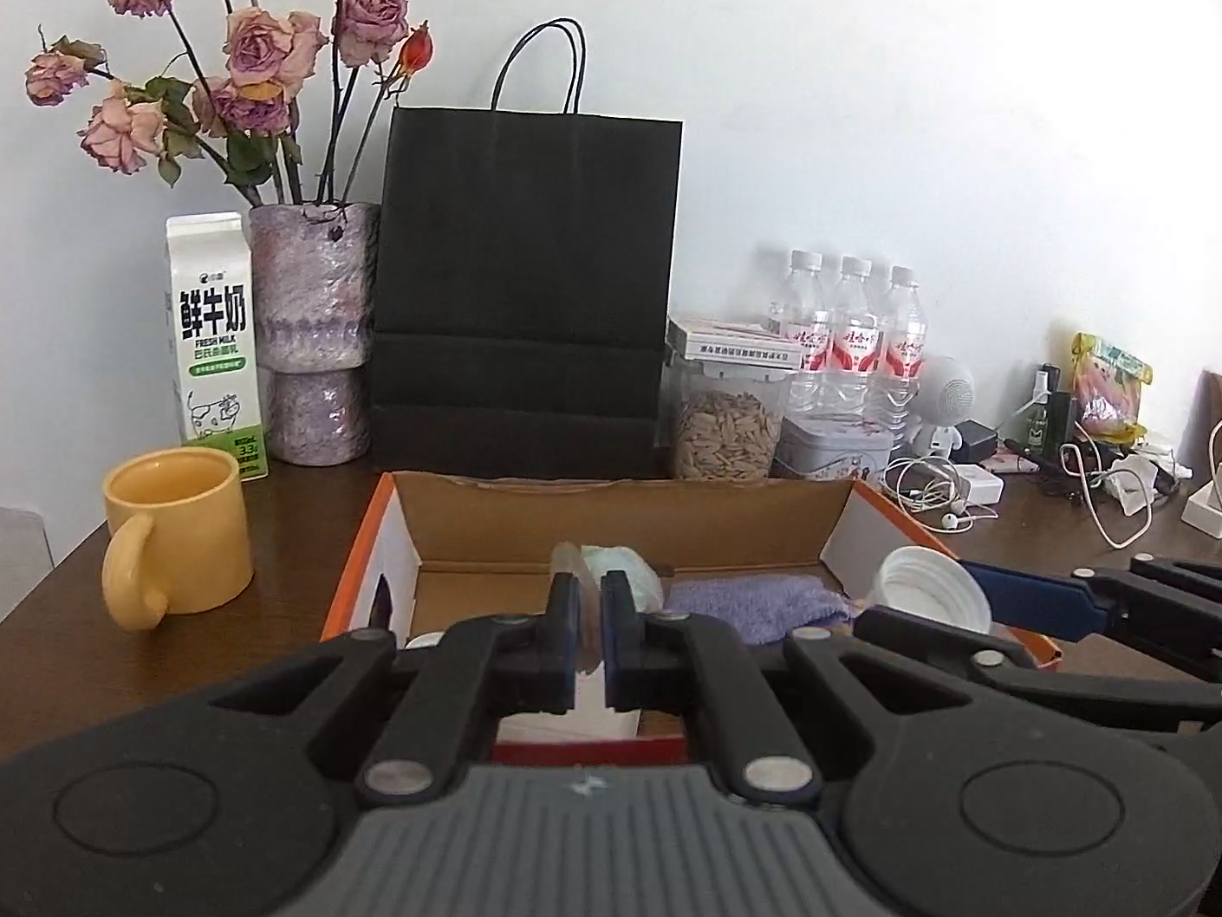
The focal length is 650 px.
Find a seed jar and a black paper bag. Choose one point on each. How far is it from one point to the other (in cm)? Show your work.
Seed jar: pixel (724, 421), depth ≈ 57.2 cm
Black paper bag: pixel (526, 282), depth ≈ 53.2 cm
Gap across the image ≈ 20.9 cm
Depth gap = 57.2 − 53.2 = 4.0 cm
Distance = √(gap across the image² + depth gap²) = √(20.9² + 4.0²) = 21.3 cm
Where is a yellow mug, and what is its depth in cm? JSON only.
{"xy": [178, 544], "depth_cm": 31.1}
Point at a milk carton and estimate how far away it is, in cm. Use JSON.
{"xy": [214, 343], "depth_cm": 46.3}
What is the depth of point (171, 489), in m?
0.37
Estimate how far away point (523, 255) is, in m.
0.53
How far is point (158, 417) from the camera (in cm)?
63.2
